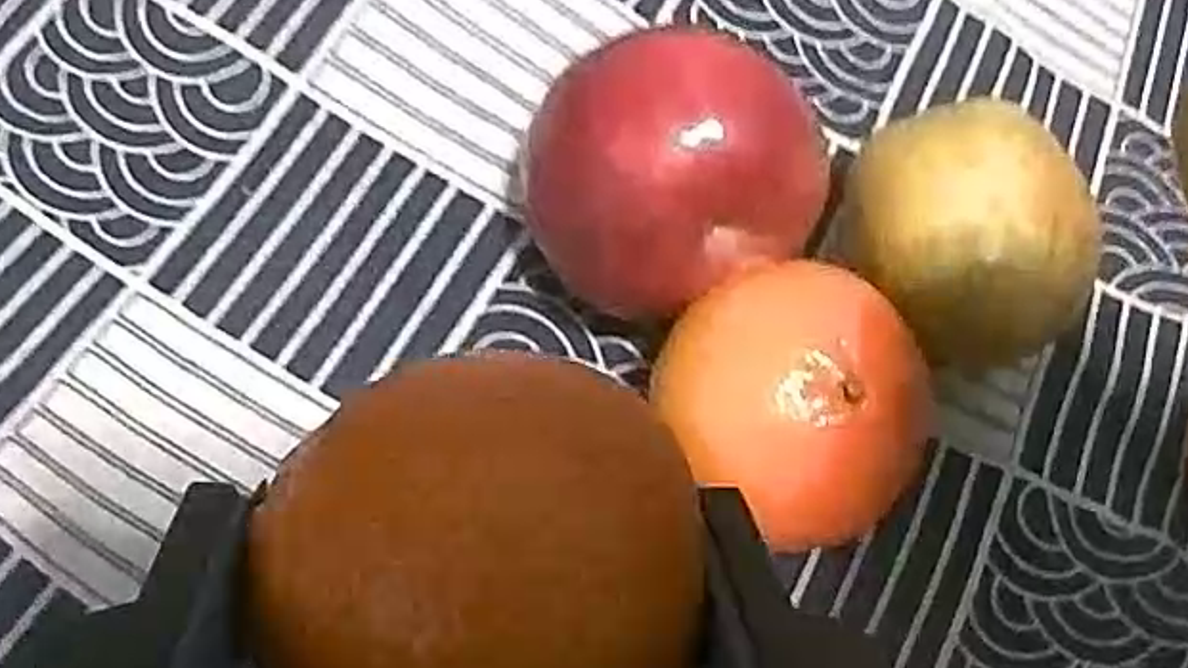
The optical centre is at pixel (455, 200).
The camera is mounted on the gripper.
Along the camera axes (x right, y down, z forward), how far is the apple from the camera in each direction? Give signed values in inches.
(1.9, -0.3, 10.0)
